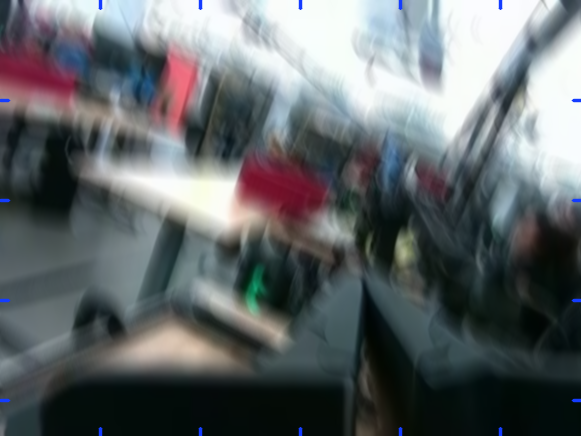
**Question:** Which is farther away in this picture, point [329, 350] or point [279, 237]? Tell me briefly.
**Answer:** Point [279, 237] is further away.

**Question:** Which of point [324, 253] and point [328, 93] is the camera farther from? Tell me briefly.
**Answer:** Point [328, 93].

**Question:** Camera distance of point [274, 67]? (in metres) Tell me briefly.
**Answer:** 5.57 metres.

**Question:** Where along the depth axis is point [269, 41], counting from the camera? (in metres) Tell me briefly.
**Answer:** Its depth is about 5.50 metres.

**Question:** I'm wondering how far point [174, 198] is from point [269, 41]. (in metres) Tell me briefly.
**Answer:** Around 4.39 metres.

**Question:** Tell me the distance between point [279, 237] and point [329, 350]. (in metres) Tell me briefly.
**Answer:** It comes to 1.90 metres.

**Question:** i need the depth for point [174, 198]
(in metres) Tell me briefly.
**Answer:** Maybe 1.81 metres.

